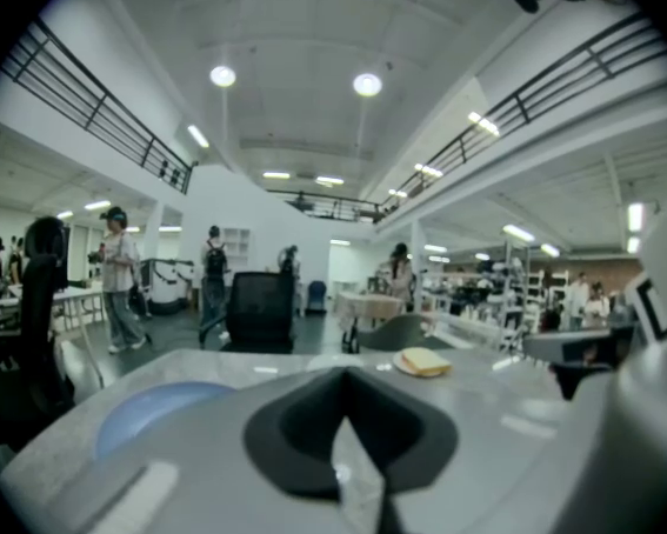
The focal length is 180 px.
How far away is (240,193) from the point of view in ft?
12.506

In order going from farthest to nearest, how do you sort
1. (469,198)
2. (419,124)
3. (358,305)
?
(419,124)
(469,198)
(358,305)

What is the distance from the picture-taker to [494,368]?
371mm

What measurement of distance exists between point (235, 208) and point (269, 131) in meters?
3.613

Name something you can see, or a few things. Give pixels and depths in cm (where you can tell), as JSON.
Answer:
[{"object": "yellow slab", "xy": [421, 362], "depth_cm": 40.6}, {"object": "large blue plate", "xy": [153, 407]}]

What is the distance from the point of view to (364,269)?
6.326 metres

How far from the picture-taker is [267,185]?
743.5cm

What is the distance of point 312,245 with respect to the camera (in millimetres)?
4142

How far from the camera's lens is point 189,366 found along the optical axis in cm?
34.5

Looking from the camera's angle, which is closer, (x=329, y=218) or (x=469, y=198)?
(x=469, y=198)

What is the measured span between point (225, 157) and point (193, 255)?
151.67 inches

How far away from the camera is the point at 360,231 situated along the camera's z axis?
592.6 centimetres

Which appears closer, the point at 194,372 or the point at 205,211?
the point at 194,372

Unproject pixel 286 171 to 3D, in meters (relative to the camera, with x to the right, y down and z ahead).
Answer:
(-2.152, -4.366, 7.479)

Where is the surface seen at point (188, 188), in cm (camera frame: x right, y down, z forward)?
(-355.7, -196.3, 354.2)

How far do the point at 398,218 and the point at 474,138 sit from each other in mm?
2501

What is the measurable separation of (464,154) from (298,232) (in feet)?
12.031

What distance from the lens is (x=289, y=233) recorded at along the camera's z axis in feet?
13.197
